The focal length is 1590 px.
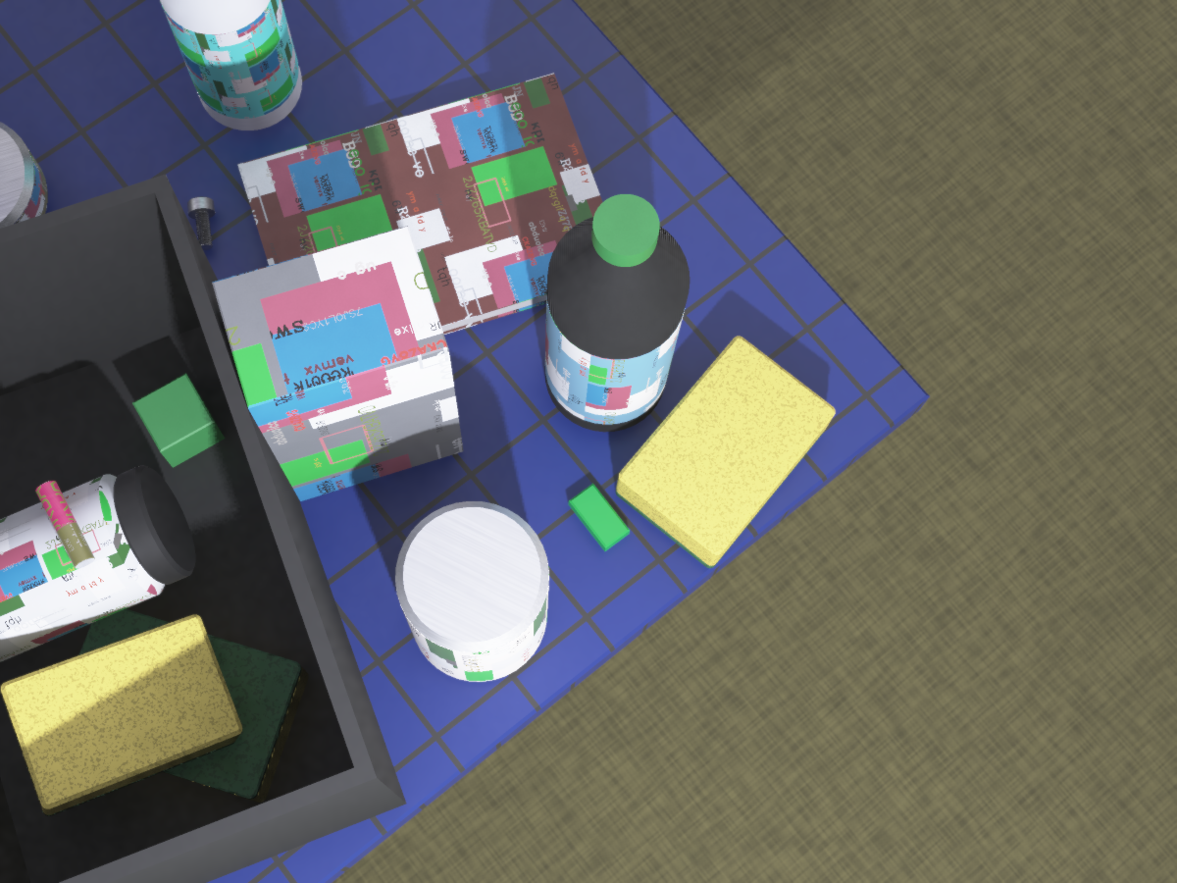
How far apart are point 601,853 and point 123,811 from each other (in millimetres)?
876

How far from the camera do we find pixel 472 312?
0.900 metres

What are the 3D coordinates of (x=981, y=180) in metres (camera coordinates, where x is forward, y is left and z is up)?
(1.864, -0.462, 0.307)

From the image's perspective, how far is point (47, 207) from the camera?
924 mm

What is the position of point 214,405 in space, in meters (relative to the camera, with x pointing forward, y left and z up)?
(0.891, 0.210, 0.020)

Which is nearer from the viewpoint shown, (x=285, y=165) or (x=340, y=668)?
(x=340, y=668)

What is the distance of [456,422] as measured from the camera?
83.6 cm

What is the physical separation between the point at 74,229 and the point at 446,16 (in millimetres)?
314

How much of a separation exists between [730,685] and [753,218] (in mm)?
845

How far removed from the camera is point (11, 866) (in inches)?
31.23

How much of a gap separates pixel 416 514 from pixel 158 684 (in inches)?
6.98

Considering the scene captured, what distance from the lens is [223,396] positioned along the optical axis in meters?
0.892

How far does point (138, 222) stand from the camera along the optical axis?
2.512ft

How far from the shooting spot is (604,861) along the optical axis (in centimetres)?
162.9

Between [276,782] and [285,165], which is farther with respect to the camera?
[285,165]

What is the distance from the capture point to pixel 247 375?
2.362 feet

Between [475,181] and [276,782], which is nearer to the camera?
[276,782]
